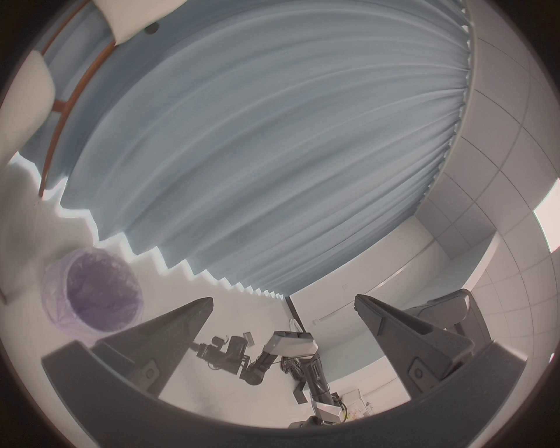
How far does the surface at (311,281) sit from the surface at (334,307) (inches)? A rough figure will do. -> 24 inches
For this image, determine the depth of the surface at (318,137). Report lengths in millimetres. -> 477 millimetres
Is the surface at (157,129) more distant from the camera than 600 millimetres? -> nope
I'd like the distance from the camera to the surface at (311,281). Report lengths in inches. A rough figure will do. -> 91 inches
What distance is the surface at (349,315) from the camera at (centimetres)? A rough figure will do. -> 211 centimetres
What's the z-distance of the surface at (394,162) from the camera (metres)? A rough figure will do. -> 0.81 metres
